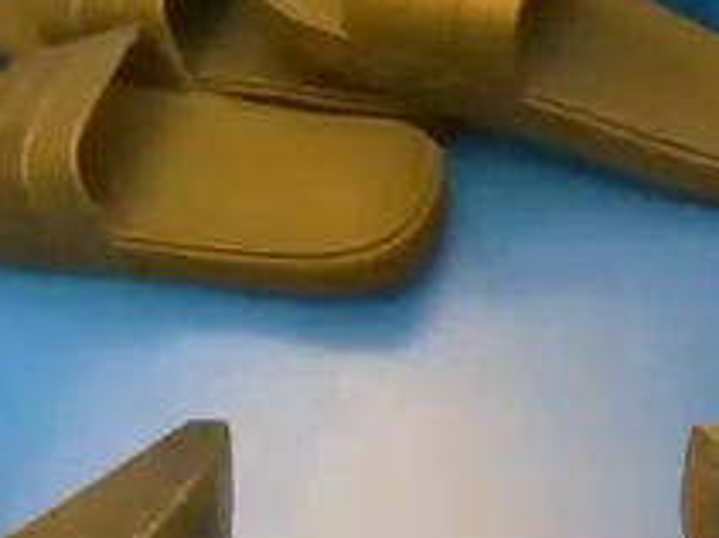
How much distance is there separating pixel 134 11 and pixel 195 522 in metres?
0.388

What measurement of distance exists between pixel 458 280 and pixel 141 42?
0.157m

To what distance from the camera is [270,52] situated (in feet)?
1.498

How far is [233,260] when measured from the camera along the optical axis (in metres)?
0.406

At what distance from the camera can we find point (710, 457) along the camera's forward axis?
0.328 ft

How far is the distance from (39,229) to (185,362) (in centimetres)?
7.6

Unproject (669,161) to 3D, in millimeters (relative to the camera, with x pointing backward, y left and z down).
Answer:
(-419, -118, -41)

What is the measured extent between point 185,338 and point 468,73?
14.6cm

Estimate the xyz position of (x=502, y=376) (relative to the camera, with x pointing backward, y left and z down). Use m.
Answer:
(-0.391, -0.050, 0.038)

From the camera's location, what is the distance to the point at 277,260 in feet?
1.316

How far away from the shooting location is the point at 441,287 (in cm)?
41.8

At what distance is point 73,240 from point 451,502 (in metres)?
0.172

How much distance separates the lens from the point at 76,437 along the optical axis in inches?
15.36

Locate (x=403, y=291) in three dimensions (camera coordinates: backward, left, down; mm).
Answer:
(-418, -17, 8)

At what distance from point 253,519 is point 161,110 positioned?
173 mm

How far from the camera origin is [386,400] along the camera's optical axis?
38.9 cm

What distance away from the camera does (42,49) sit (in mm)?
458

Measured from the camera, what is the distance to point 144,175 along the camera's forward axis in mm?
426
